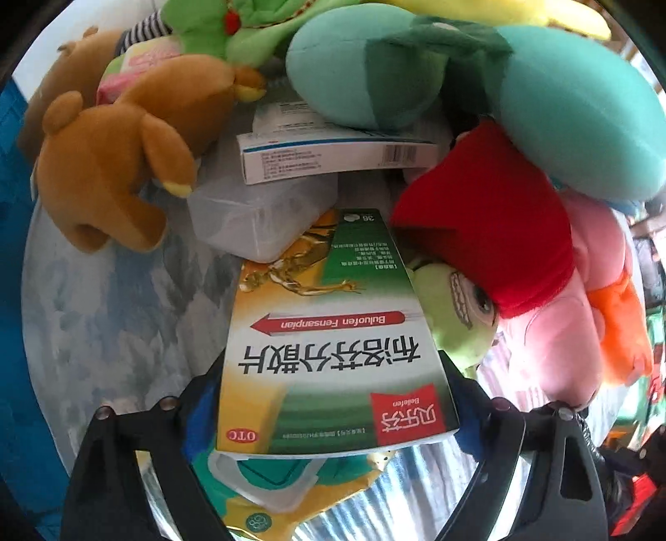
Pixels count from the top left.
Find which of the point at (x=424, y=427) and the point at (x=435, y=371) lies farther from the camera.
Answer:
The point at (x=435, y=371)
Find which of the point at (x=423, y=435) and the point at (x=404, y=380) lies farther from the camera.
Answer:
The point at (x=404, y=380)
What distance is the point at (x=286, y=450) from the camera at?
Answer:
8.1 cm
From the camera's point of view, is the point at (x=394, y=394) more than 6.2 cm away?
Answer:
Yes
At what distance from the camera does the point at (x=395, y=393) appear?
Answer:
9.8 cm
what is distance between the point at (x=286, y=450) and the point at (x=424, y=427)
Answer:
5.4 cm
